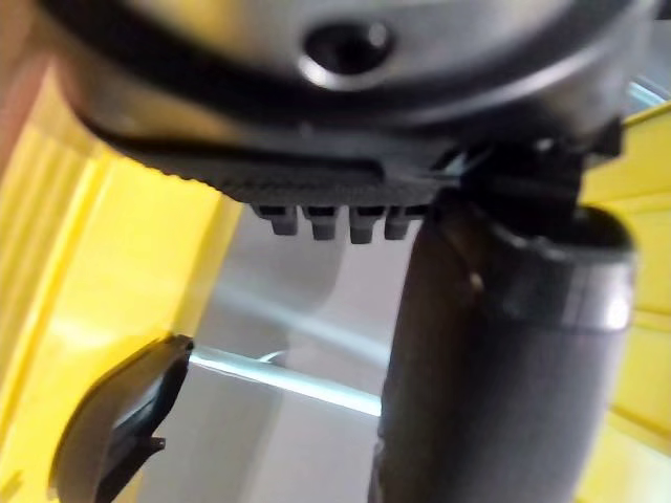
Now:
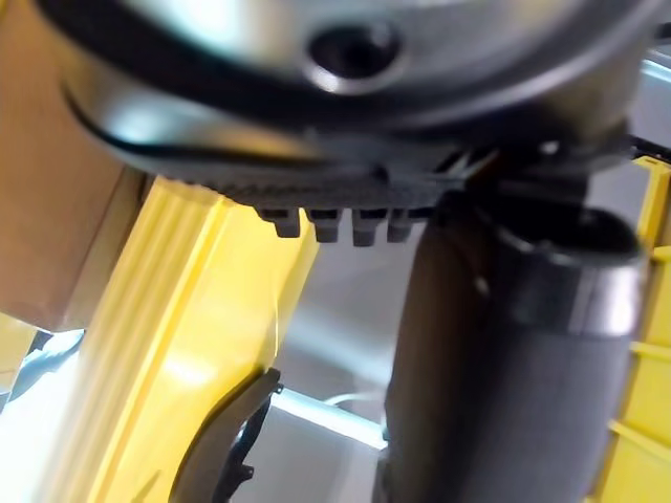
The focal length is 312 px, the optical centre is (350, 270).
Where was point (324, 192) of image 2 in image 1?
on the gripper
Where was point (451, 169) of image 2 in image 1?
on the gripper
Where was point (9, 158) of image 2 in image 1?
out of view
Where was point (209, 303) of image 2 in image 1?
[88, 267]
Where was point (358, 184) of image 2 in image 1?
on the gripper
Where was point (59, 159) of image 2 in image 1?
out of view
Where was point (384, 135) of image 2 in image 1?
on the gripper
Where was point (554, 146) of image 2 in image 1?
on the gripper
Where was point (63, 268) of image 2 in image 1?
out of view
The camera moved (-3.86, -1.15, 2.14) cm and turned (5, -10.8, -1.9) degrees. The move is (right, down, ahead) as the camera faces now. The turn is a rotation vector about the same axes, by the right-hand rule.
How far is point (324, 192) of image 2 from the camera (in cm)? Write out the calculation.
Match in image 1: it moves with the camera, so can't triangulate
Depth ≈ 6.7 cm
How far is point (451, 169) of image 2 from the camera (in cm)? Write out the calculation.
Match in image 1: it moves with the camera, so can't triangulate
Depth ≈ 5.5 cm
